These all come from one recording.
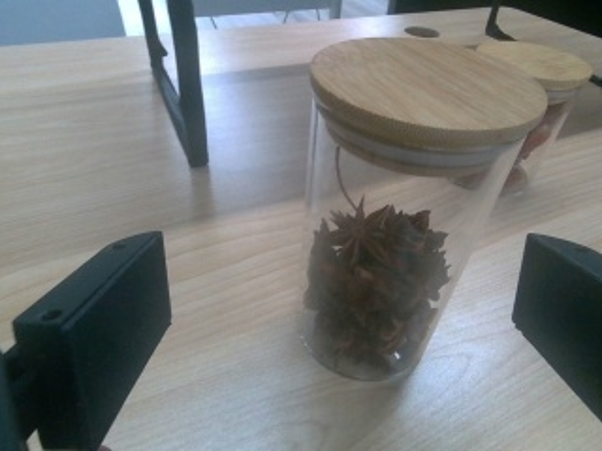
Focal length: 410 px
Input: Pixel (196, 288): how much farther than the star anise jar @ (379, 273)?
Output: Around 8.4 centimetres
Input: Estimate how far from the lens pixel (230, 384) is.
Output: Around 17.6 centimetres
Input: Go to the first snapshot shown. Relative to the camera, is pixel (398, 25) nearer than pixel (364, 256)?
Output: No
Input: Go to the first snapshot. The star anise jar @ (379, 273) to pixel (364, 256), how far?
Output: Around 0.8 centimetres
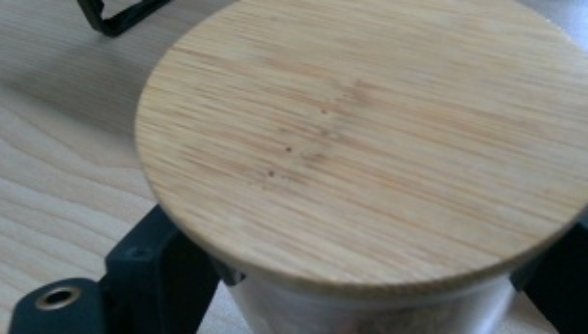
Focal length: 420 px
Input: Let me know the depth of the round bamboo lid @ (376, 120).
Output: Around 6.4 centimetres
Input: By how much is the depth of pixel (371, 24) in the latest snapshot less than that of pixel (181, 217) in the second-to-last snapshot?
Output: 17.1 centimetres
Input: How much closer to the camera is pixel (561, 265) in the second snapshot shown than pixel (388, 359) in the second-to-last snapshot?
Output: 8.6 centimetres
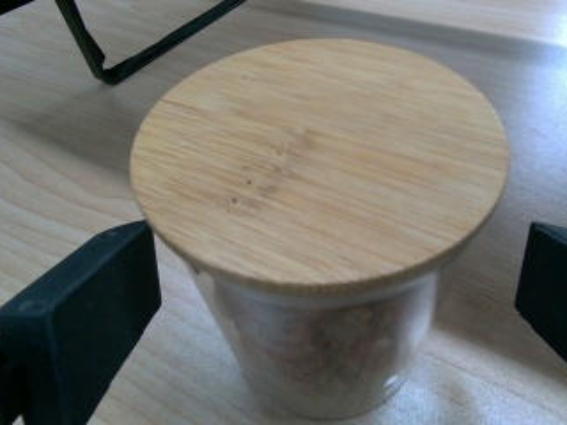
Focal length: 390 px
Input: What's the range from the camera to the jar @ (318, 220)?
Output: Around 7.4 centimetres
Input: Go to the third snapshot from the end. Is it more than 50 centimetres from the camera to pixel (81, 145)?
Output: No
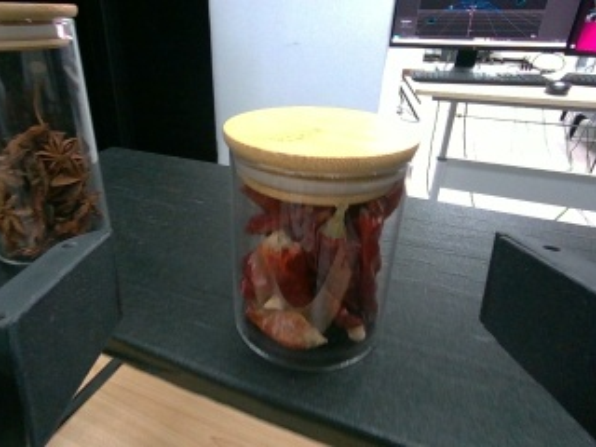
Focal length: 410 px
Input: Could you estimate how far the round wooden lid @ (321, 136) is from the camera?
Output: Around 13.9 centimetres
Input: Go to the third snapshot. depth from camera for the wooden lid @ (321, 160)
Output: Around 8.4 centimetres
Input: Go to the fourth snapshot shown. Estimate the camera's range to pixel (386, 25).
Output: Around 180.7 centimetres
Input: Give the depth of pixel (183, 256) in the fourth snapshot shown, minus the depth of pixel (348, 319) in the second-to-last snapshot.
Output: 14.6 centimetres
